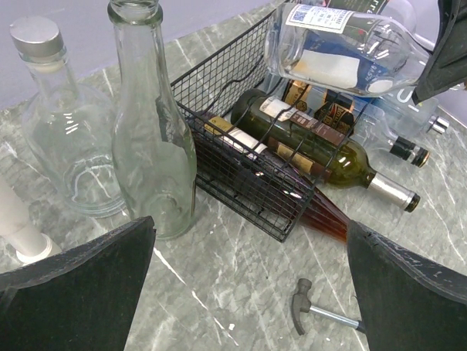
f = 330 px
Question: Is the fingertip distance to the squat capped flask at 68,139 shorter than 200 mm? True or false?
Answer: false

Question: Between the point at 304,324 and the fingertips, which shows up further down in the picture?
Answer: the point at 304,324

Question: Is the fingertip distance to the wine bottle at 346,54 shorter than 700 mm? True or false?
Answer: true

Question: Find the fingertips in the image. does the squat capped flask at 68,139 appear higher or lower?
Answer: higher

